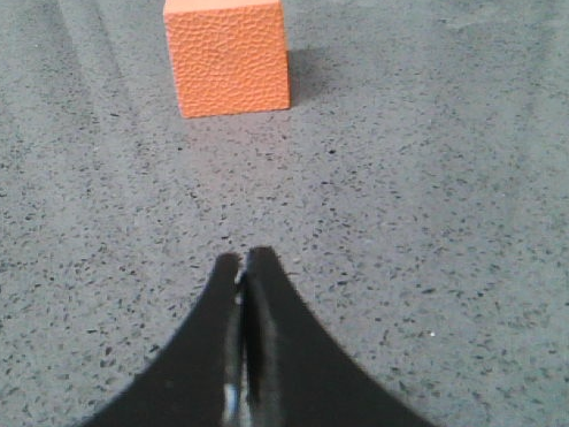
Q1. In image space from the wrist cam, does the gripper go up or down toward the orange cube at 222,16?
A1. up

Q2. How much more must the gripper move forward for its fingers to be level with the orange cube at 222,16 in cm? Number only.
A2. 18.0

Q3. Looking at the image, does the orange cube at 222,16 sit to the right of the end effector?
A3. No

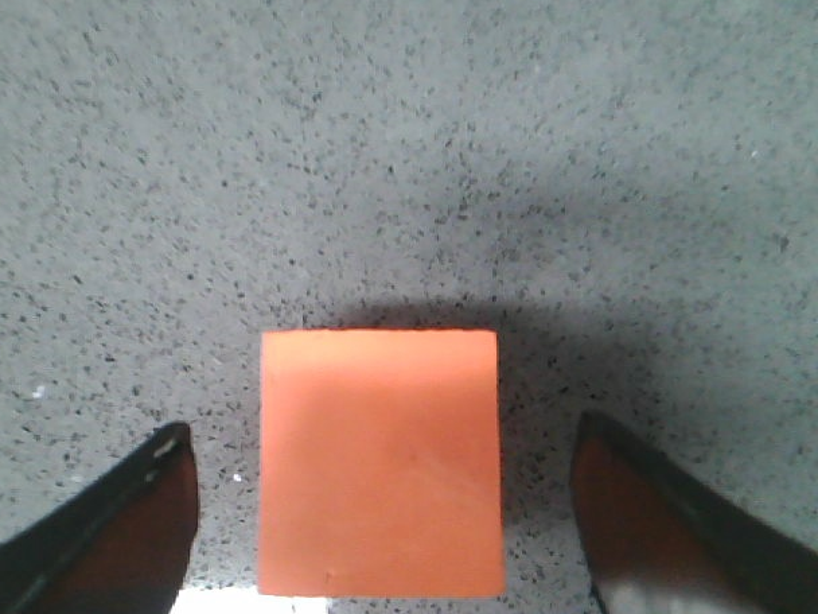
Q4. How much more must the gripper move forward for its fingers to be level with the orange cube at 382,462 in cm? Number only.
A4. 3.1

